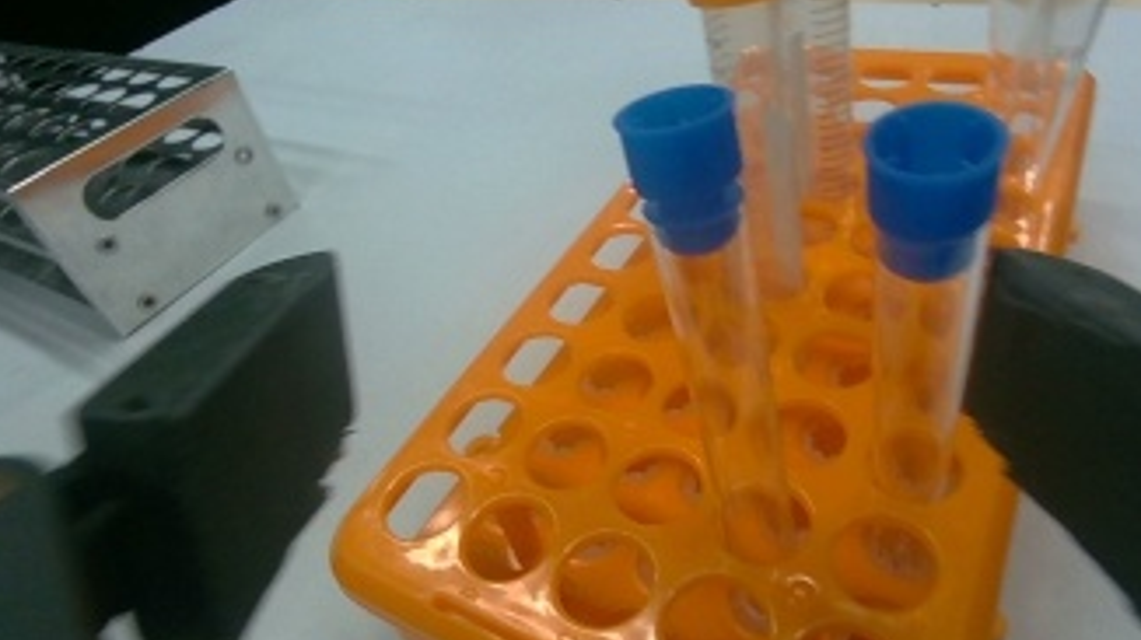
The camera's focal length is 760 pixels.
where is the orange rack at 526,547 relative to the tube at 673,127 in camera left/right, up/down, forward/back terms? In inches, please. left by 0.9 in, down by 2.8 in and forward by 2.9 in
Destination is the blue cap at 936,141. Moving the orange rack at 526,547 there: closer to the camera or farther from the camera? closer
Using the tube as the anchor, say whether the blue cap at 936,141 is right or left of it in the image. right
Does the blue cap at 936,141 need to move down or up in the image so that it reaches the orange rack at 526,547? down
